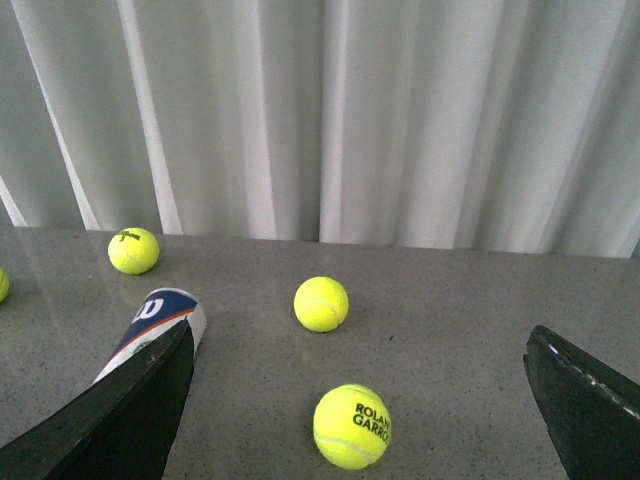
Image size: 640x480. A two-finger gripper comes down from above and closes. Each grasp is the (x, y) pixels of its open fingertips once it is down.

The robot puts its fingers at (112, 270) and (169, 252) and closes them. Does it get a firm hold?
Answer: No

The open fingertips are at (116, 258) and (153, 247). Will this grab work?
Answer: No

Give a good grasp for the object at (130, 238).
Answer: [[102, 259], [165, 245]]

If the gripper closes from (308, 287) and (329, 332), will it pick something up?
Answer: Yes

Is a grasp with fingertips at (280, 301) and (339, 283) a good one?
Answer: No

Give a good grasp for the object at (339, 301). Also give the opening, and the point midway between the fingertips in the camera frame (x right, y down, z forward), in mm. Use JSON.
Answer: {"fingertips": [[286, 308], [355, 306]], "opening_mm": 85, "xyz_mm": [1, 77, 492]}

